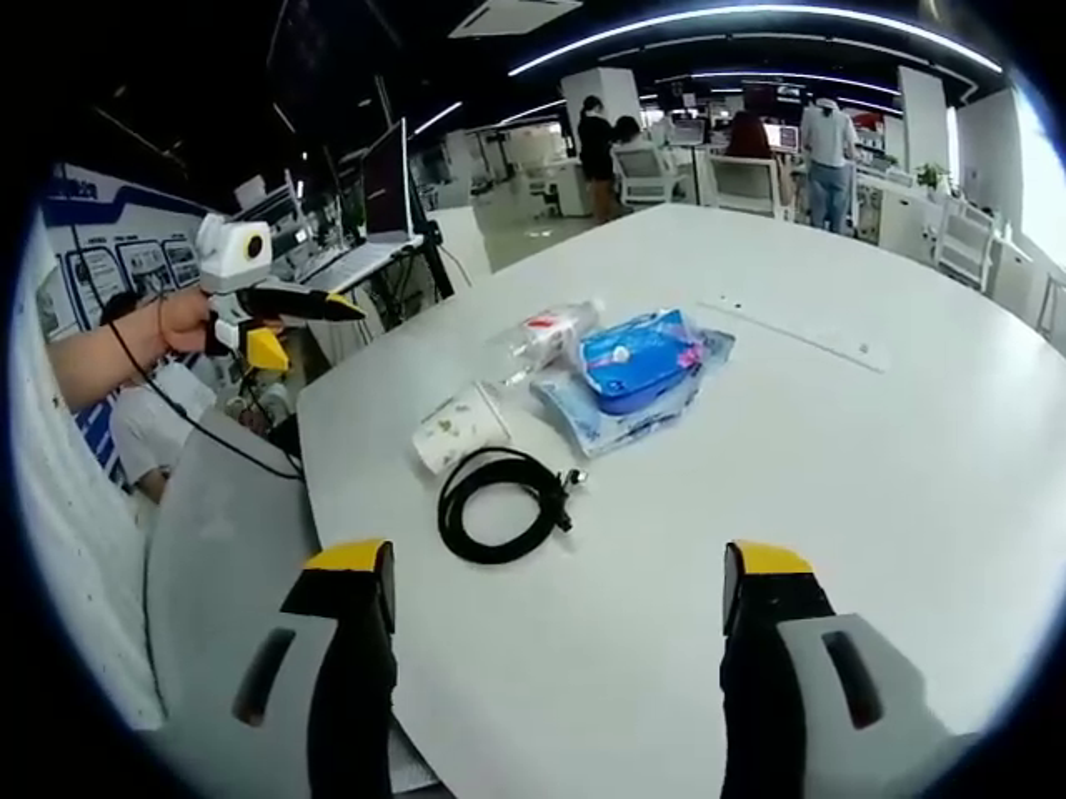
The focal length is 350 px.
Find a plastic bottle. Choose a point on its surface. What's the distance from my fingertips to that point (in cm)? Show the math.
Where the fingertips would meet: pixel (580, 530), depth ≈ 12.8 cm
Plastic bottle: pixel (520, 350), depth ≈ 39.8 cm
Ahead = object depth - fingertip depth = 39.8 - 12.8 = 27.0 cm
Right of the fingertips ≈ -4.6 cm
Down from the fingertips ≈ -9.7 cm
Total distance = sqrt(ahead^2 + right^2 + down^2) = sqrt(27.0^2 + (-4.6)^2 + (-9.7)^2) = 29.1 cm
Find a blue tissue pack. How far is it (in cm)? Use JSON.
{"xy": [638, 358], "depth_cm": 37.3}
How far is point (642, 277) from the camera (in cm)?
58.4
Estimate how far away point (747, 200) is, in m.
1.691
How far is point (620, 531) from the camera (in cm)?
24.8
